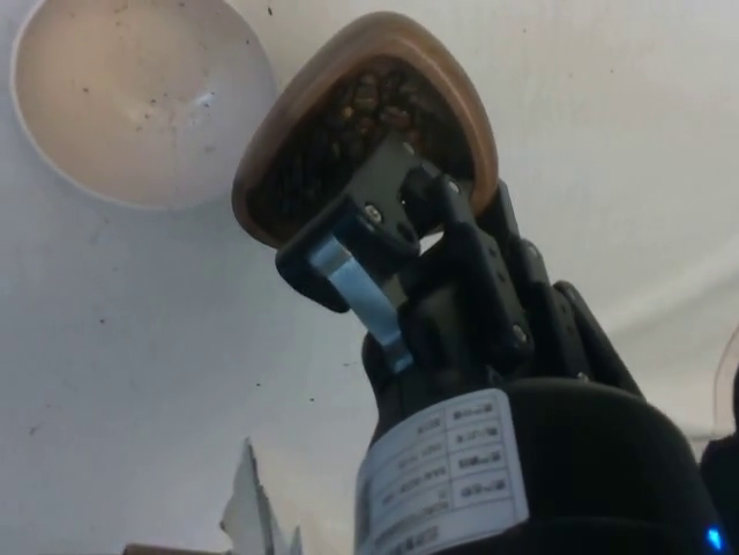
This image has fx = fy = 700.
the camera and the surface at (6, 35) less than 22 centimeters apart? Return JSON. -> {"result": false}
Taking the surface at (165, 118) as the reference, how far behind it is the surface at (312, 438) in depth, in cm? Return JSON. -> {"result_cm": 18.9}
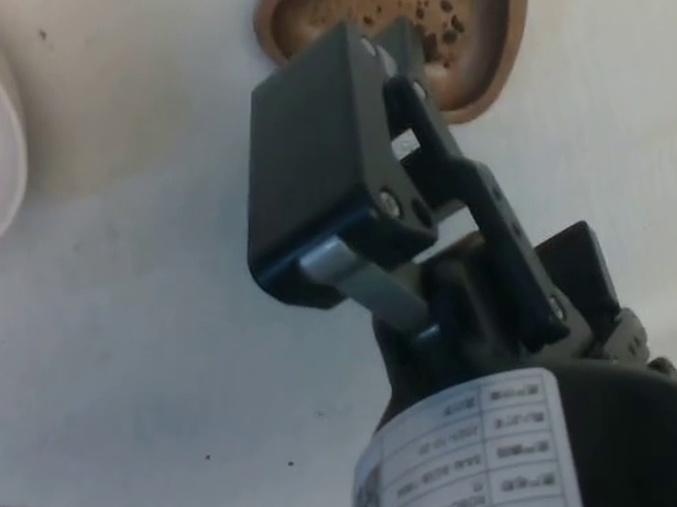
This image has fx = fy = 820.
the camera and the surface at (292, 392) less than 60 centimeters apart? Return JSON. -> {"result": true}
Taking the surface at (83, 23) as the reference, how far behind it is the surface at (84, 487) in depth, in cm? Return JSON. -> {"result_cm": 15.9}
